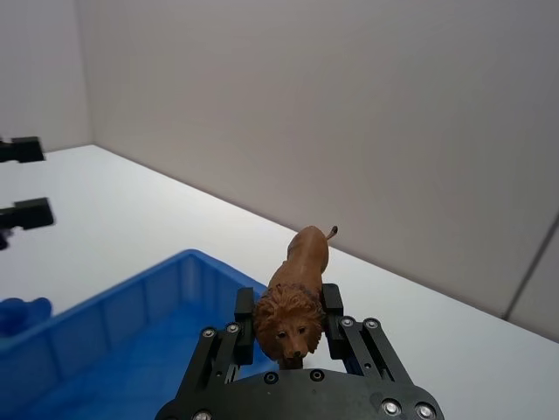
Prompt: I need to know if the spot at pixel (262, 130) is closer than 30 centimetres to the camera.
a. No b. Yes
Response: a.

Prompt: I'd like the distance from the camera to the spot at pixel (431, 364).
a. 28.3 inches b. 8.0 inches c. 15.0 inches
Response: c.

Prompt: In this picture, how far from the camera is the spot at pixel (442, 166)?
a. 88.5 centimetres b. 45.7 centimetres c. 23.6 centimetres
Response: b.

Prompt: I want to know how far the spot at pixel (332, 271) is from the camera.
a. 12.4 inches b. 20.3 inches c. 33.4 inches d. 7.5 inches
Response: b.

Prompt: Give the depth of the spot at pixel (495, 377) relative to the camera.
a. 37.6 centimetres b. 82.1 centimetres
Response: a.

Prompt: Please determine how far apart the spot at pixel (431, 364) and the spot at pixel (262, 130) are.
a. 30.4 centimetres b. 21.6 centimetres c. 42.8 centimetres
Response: c.

